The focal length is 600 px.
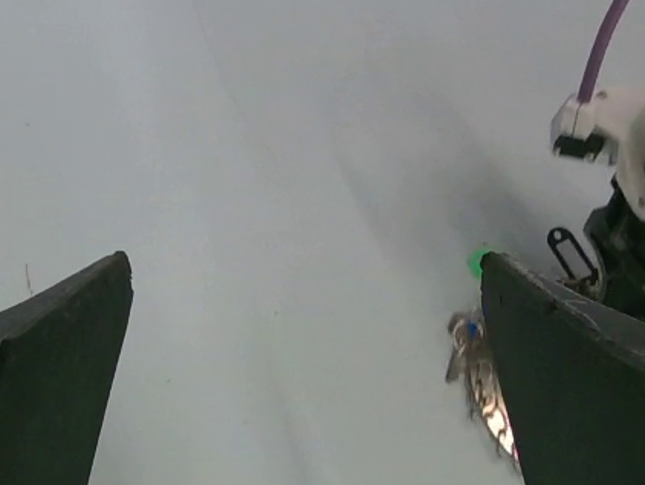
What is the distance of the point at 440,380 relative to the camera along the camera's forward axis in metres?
0.41

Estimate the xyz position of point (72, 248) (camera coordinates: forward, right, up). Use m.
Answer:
(0.415, -0.175, -0.004)

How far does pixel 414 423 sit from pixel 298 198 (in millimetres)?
185

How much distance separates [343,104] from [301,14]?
4.96 inches

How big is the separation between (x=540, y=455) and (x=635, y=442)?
37mm

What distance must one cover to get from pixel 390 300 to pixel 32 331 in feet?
1.14

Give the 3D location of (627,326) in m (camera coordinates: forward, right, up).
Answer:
(0.101, 0.051, -0.014)

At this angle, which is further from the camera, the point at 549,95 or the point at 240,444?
the point at 549,95

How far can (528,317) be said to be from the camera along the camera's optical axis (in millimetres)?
121

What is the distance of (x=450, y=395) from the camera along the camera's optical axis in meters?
0.40

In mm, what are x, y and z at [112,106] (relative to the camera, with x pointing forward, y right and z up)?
(488, -176, 114)

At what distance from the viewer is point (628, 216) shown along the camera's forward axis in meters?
0.36

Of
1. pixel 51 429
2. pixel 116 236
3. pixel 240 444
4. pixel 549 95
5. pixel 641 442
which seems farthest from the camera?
pixel 549 95

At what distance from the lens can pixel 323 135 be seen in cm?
50.3

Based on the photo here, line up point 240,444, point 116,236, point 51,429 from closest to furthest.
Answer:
point 51,429 → point 240,444 → point 116,236

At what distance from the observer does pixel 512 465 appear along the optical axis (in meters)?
0.38

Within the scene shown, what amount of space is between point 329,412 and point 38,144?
0.30 meters

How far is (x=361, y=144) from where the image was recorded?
505mm

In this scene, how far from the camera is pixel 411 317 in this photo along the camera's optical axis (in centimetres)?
42.6

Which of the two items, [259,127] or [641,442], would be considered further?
[259,127]

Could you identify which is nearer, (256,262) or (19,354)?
(19,354)

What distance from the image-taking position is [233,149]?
48.2cm

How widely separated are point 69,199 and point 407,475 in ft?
0.98
